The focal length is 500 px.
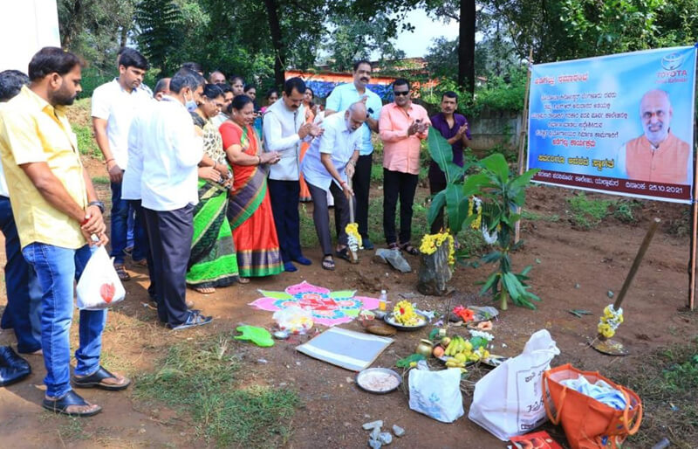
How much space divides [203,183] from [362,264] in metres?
1.98

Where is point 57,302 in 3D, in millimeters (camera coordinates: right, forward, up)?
(-1449, 2479, -388)

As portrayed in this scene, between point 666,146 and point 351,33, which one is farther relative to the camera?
point 351,33

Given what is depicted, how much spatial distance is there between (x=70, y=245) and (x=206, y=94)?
5.55ft

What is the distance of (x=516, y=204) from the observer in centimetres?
414

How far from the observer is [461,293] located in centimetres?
473

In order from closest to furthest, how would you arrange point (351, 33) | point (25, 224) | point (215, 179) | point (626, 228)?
point (25, 224) → point (215, 179) → point (626, 228) → point (351, 33)

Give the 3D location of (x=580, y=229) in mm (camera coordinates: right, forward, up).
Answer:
(3312, 7141, -69)

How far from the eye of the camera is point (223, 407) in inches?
108

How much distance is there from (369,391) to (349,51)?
19.8 metres

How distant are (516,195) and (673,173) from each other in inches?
52.9

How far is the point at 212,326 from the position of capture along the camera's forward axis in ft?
12.3

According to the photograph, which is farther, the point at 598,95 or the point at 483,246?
the point at 483,246

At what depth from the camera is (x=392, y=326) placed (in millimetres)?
3857

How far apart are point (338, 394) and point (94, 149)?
9710 millimetres

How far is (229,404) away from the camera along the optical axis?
2.78 meters

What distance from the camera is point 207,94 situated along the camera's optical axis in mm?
3781

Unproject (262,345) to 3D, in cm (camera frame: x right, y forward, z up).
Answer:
(-61, 349, -84)

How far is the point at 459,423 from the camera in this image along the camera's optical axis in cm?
274

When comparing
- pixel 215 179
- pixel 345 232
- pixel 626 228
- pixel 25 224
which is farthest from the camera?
pixel 626 228

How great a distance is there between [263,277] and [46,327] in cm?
248

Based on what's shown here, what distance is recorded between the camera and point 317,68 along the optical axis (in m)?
14.2

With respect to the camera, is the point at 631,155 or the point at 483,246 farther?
the point at 483,246
